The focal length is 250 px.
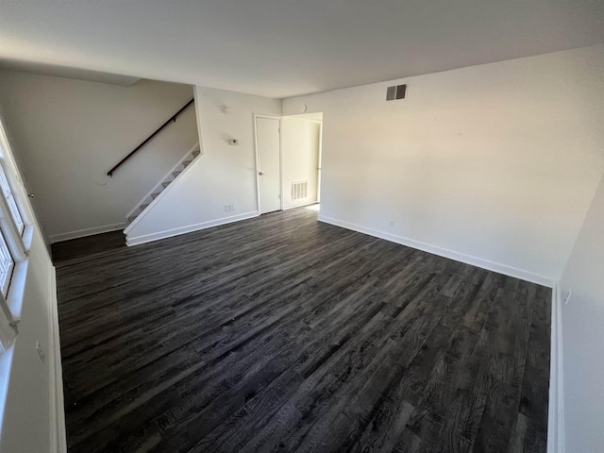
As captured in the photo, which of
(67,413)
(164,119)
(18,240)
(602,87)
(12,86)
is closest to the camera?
(67,413)

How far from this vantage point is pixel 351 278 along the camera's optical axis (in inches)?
120

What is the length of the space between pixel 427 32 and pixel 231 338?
309cm

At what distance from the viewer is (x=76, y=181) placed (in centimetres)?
428

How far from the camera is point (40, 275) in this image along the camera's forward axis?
7.82ft

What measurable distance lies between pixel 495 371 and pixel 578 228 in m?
2.02

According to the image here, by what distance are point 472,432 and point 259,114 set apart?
5.41 meters

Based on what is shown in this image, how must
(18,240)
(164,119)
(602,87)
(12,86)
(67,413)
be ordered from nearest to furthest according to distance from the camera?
(67,413) < (18,240) < (602,87) < (12,86) < (164,119)

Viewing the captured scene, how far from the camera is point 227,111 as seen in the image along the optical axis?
4629 mm

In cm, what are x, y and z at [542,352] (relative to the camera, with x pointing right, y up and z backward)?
(195, -102, -200)

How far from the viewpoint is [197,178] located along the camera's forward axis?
14.9 feet

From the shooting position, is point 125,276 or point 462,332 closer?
point 462,332

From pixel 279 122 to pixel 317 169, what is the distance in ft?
5.51

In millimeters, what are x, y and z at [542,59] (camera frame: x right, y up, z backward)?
(2492, 1729, -2561)

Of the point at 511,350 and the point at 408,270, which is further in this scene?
the point at 408,270

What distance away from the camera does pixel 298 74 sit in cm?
336

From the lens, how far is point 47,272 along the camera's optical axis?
2826 mm

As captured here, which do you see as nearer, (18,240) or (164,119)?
(18,240)

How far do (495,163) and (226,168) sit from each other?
4.32m

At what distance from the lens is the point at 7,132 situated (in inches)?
125

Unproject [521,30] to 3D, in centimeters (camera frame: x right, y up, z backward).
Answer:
(178, 159, -201)

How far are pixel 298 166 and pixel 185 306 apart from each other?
4452 mm

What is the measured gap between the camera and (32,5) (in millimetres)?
1665
